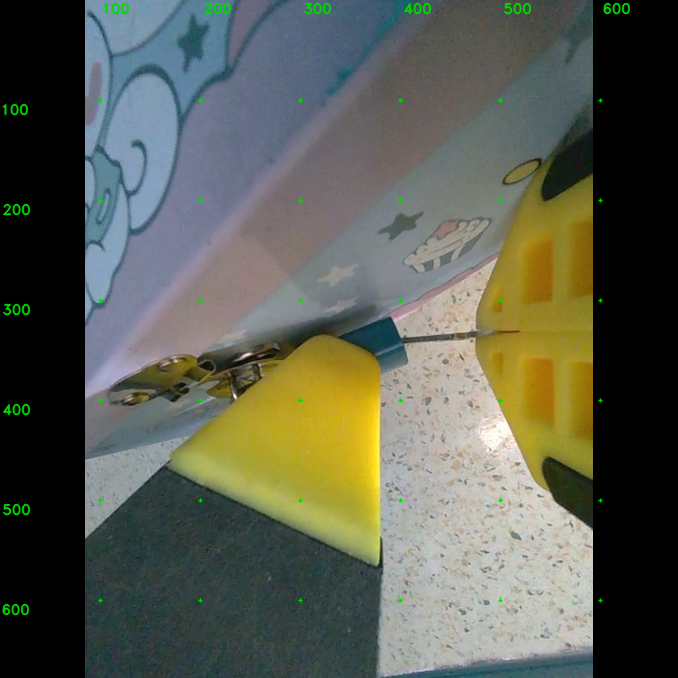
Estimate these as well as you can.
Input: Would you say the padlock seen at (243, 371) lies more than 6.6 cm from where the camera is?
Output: Yes.
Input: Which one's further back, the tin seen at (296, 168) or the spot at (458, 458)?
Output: spot at (458, 458)
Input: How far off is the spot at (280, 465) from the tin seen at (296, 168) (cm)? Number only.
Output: 4.3
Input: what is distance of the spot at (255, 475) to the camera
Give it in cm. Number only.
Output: 6.1
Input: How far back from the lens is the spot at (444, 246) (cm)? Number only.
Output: 7.5
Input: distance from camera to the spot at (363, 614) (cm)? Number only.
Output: 5.8
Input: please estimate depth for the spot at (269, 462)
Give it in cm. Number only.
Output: 6.3
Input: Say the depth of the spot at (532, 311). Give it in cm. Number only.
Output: 6.7
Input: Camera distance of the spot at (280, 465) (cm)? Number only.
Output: 6.3
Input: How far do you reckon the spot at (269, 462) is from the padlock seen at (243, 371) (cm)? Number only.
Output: 2.6
